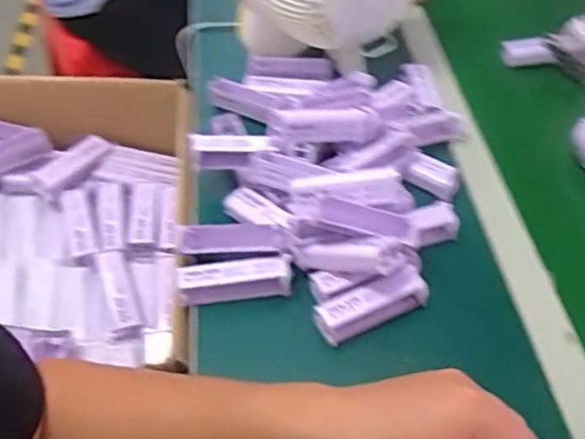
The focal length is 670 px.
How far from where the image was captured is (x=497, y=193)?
74.3 centimetres

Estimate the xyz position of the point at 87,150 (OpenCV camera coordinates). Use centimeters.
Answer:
(-25.6, -8.7, 89.5)

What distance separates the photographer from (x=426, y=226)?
65.7 centimetres

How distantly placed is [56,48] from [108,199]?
2.736 feet

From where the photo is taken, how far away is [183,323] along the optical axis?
0.628m

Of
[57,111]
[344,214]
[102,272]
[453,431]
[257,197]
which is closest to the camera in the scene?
[453,431]

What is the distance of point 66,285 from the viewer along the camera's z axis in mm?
794

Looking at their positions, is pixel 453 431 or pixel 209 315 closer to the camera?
pixel 453 431

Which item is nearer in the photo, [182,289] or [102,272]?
[182,289]

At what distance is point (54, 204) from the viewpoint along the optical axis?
2.817 ft

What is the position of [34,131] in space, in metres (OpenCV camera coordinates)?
(-0.315, -0.109, 0.886)

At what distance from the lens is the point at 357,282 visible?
603mm

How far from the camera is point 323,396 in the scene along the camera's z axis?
0.411m

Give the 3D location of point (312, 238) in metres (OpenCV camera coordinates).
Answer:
(0.021, 0.018, 0.624)

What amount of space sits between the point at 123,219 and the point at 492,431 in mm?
571

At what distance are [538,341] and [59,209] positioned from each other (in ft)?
1.925

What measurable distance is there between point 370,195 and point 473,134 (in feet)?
0.783

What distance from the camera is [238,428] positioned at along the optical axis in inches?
16.23

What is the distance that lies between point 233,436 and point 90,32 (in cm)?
127.2

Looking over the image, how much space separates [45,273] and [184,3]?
802 millimetres

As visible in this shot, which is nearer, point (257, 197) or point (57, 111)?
point (257, 197)

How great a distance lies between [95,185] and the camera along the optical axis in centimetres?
86.7

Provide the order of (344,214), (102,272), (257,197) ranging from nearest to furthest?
(344,214) < (257,197) < (102,272)
